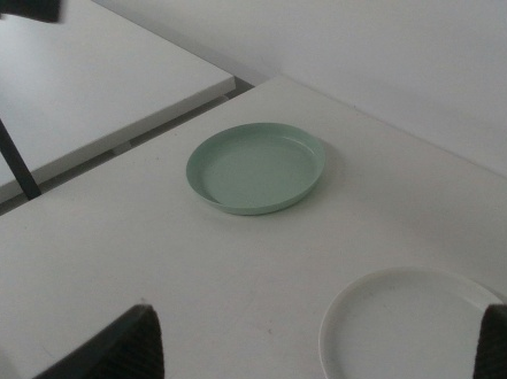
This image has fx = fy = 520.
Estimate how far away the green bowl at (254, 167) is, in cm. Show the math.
True span ≈ 17.8 cm
Edges: (186, 168), (322, 168)
Span in the image = 322 - 186 = 136 px
Distance from the camera = focal length · true span / span in the image = 520 · 17.8 / 136 = 68.1 cm
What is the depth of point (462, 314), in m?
0.504
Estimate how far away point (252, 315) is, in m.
0.523
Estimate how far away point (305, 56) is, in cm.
82.1
